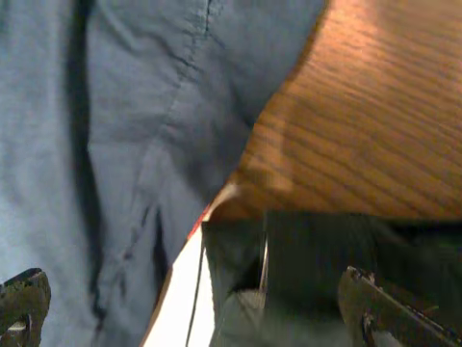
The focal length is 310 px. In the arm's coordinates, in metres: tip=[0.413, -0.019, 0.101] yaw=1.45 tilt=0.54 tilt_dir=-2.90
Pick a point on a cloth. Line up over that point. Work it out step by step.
Cloth: at (437, 256)
Going straight down, the gripper lands at: (228, 234)
Offset right in the image ≈ 0.115 m
Offset up in the image ≈ -0.006 m
Image right, in the arm's axes = (cos(yaw), sin(yaw)) = (cos(1.45), sin(1.45)) = (0.121, 0.993)
Image up, in the arm's axes = (-sin(yaw), cos(yaw)) = (-0.993, 0.121)
Move = offset right × image right + offset up × image up = 0.115 × (0.121, 0.993) + (-0.006) × (-0.993, 0.121) = (0.020, 0.113) m
New position = tip + move = (0.413, -0.019) + (0.020, 0.113) = (0.433, 0.094) m
Length of the move = √(0.020² + 0.113²) = 0.115 m
Lined up already (within 0.02 m)? 0.115 ≥ 0.02, so no
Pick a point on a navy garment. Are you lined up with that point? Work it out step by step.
Navy garment: at (73, 106)
Going straight down, the gripper lands at: (228, 234)
Offset right in the image ≈ -0.078 m
Offset up in the image ≈ 0.072 m
Image right, in the arm's axes = (cos(yaw), sin(yaw)) = (cos(1.45), sin(1.45)) = (0.121, 0.993)
Image up, in the arm's axes = (-sin(yaw), cos(yaw)) = (-0.993, 0.121)
Move = offset right × image right + offset up × image up = -0.078 × (0.121, 0.993) + 0.072 × (-0.993, 0.121) = (-0.081, -0.069) m
New position = tip + move = (0.413, -0.019) + (-0.081, -0.069) = (0.332, -0.088) m
Length of the move = √((-0.081)² + (-0.069)²) = 0.106 m
Lined up (within 0.02 m)? 0.106 ≥ 0.02, so no
